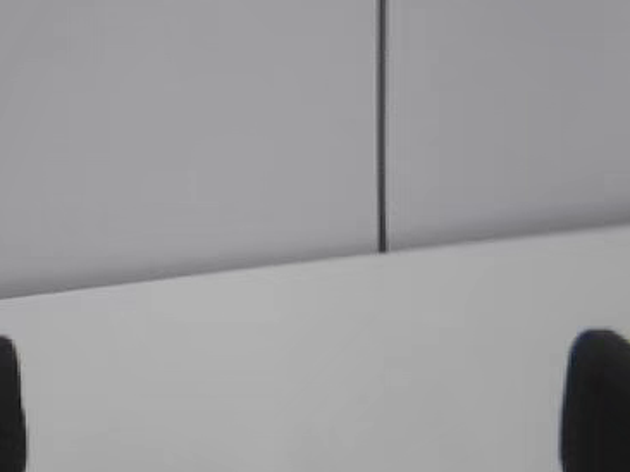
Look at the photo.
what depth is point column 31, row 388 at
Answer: ~50 cm
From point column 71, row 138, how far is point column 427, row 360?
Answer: ~26 cm
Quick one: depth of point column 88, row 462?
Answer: ~44 cm
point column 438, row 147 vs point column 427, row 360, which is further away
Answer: point column 438, row 147
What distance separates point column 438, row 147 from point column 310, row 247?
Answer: ~12 cm
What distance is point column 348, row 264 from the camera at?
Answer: ~59 cm
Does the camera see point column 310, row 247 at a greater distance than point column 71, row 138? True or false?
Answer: true
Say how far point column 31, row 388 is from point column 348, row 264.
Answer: ~22 cm
